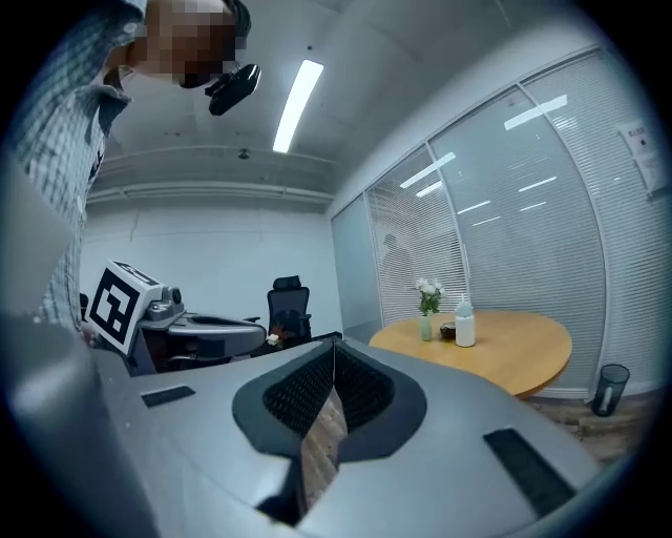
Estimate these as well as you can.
Q: Length of the straight line joining the spot at pixel (x=270, y=241) and the small pale green vase at pixel (x=425, y=328)? Use metres. Round it. Number only.
A: 2.7
Q: Estimate depth: the spot at pixel (x=298, y=137). Use metres. Round it. Number only.
A: 2.2
Q: Which one is more distant from the lens: the small pale green vase at pixel (x=425, y=328) or the spot at pixel (x=203, y=261)?
A: spot at pixel (x=203, y=261)
Q: If I'm looking through this camera, how far away is the spot at pixel (x=270, y=241)? Use metres. Round it. Number only.
A: 2.7
Q: Compute the depth of the spot at pixel (x=222, y=157) in camera coordinates. Use metres. Round it. Number only.
A: 2.0
Q: Roughly how much farther back than the spot at pixel (x=423, y=202) is the spot at pixel (x=260, y=193)? Use metres. Round it. Number only.
A: 0.9
Q: From the camera, how far is the spot at pixel (x=198, y=273)? Use metres. Round it. Number only.
A: 2.1
